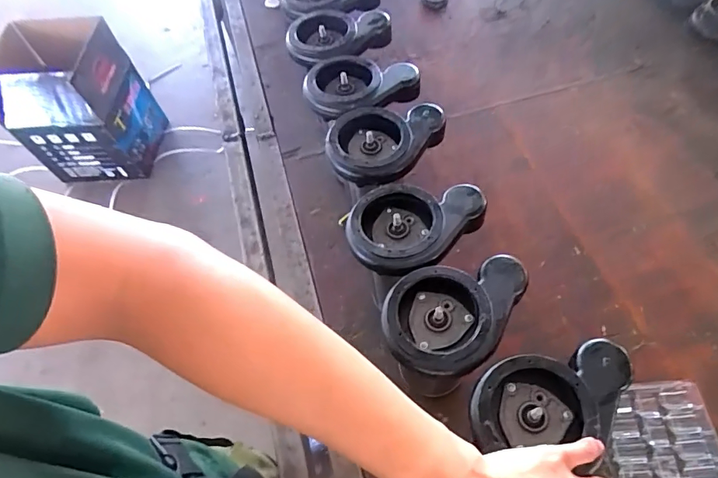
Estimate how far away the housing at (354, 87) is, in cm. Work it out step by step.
Edges: (303, 96), (419, 69)
Physical span ≈ 17.9 cm
Apparent span = √((419 - 303)² + (96 - 69)²) = 119 px
Focal length ≈ 450 px
Distance = focal length × physical span / apparent span = 450 × 17.9 / 119 = 67.7 cm
